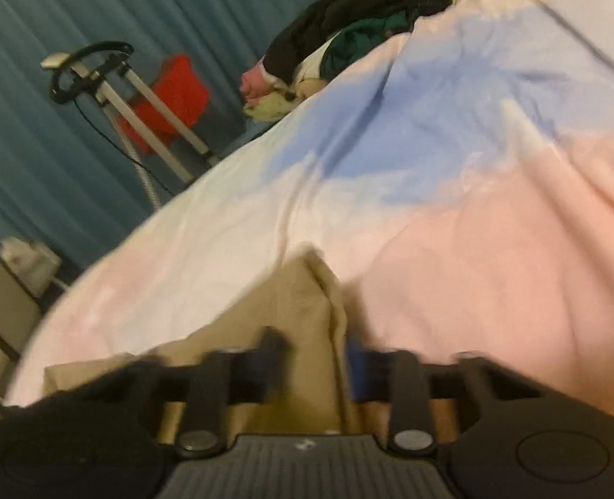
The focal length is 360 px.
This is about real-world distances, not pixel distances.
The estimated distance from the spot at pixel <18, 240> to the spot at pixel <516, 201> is 208.8 cm.
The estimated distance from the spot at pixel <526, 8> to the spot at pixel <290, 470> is 44.3 cm.
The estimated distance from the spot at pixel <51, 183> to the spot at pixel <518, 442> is 190.4 cm.
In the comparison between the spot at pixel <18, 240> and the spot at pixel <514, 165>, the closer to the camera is the spot at pixel <514, 165>.
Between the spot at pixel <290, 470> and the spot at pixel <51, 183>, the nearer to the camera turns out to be the spot at pixel <290, 470>.
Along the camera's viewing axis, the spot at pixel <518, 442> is 5.0 cm out.
